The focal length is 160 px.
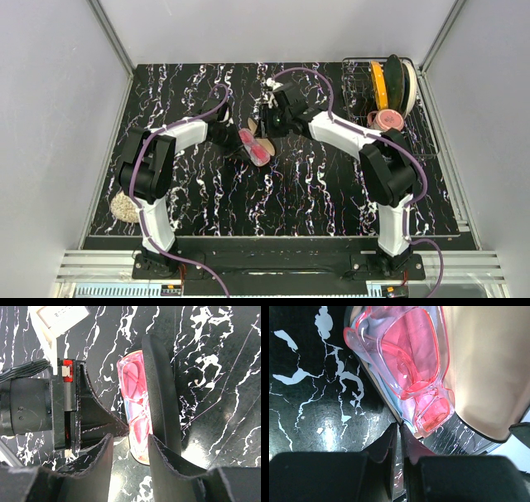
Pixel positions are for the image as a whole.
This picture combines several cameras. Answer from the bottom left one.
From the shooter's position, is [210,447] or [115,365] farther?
[115,365]

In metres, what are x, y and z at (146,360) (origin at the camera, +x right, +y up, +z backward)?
(0.013, 0.042, -0.149)

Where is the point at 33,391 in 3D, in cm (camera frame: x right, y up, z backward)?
(-9.0, 1.3, -14.5)

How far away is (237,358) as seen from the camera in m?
0.175

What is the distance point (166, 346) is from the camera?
209mm

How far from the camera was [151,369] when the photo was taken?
14.8 cm

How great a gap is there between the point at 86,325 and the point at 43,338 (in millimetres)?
152

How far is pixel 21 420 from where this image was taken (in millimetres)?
145

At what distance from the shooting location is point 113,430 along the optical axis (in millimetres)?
209

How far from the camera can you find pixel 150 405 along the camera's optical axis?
0.154 meters

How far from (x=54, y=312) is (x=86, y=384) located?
6.9 centimetres

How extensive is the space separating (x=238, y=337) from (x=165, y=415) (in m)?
0.120

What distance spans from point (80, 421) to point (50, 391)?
0.046 meters

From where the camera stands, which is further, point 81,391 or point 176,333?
point 176,333

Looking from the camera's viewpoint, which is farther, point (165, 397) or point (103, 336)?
point (103, 336)

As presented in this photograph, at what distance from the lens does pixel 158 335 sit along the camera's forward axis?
21.1cm

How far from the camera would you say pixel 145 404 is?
0.203m
